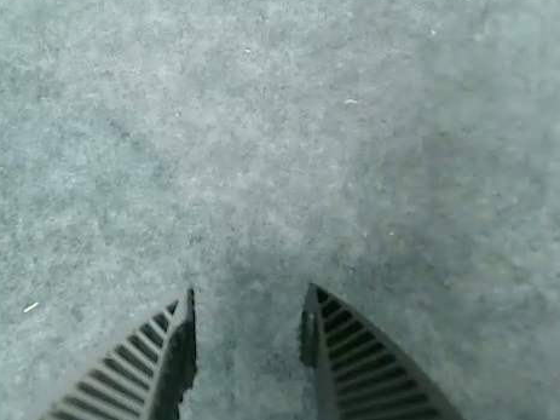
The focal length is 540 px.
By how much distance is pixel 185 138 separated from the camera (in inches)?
6.38

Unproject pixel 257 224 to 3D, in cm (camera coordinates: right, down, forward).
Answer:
(-0.7, 0.4, 15.5)

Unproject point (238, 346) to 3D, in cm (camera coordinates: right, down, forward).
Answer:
(-1.1, 3.7, 14.5)

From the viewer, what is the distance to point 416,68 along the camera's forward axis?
0.167 meters

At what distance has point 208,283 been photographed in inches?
5.90

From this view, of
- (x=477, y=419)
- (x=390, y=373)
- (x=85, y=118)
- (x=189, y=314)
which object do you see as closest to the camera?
(x=390, y=373)

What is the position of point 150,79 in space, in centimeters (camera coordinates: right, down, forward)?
(-4.0, -4.1, 16.8)

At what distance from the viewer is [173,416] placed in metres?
0.106

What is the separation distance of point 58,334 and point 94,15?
3.99 inches

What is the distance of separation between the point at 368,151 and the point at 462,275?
4.3 centimetres

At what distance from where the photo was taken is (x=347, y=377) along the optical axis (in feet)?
0.293

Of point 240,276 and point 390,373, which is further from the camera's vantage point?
point 240,276

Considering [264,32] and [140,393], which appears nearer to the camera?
[140,393]

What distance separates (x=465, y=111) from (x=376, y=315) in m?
0.065

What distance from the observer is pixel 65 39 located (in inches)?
6.78

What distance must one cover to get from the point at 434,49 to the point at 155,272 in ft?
0.348

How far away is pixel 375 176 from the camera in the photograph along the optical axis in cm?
15.8

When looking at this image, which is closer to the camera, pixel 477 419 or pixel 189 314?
pixel 189 314

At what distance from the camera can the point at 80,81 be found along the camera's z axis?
16.8 centimetres

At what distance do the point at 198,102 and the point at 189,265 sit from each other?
0.165ft

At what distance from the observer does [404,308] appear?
0.148 meters

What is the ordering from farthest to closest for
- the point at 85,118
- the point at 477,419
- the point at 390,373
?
1. the point at 85,118
2. the point at 477,419
3. the point at 390,373
